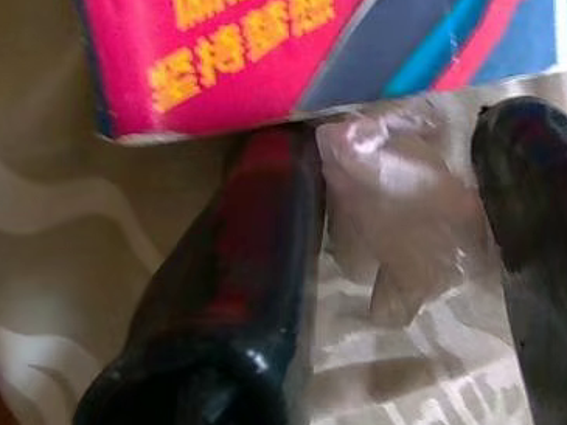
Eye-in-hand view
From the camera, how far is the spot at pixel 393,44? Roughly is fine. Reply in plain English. Measured from the camera, the spot at pixel 393,44 is 0.08 m away.
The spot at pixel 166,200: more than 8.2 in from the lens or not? no
